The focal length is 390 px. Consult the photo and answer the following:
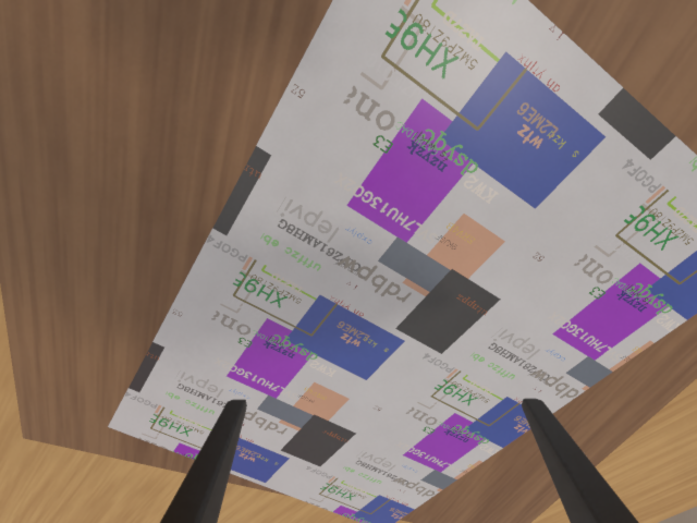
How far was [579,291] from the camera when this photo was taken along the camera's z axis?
0.590 ft

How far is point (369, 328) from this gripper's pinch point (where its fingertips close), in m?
0.07

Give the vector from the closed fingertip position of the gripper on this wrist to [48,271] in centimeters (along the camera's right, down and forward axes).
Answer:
(-15.4, -4.3, 5.3)

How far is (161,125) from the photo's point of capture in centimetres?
14.8

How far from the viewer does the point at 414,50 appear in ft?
0.43

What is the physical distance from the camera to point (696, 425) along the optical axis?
8.86 inches

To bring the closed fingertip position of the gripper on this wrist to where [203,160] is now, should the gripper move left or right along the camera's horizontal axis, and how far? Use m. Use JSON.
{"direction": "left", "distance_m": 0.070}

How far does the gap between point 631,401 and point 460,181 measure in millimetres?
168

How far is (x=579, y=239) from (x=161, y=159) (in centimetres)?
17.6

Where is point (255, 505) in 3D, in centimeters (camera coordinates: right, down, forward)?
(-6.8, 17.7, 28.3)

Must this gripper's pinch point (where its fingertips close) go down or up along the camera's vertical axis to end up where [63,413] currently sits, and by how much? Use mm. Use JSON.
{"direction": "down", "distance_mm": 45}

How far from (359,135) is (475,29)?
0.05 meters

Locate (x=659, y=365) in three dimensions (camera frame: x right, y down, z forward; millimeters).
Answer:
(161, 54, 202)

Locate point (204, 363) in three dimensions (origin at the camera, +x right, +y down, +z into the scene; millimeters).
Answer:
(-78, 55, 211)

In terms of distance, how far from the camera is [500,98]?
13.9cm

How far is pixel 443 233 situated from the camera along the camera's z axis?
167 millimetres

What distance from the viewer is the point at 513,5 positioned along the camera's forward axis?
0.12 meters

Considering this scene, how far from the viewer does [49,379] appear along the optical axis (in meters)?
0.22

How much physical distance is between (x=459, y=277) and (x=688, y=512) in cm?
53.5

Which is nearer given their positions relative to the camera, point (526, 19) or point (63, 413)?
point (526, 19)

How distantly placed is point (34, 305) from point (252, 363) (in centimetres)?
11.1

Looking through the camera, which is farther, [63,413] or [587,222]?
[63,413]

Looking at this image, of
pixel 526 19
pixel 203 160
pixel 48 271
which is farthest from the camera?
pixel 48 271

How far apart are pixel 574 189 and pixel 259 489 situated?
0.27 metres

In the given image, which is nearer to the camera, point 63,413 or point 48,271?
point 48,271

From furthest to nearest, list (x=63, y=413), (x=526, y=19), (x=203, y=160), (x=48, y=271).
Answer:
1. (x=63, y=413)
2. (x=48, y=271)
3. (x=203, y=160)
4. (x=526, y=19)

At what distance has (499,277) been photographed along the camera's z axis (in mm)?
177
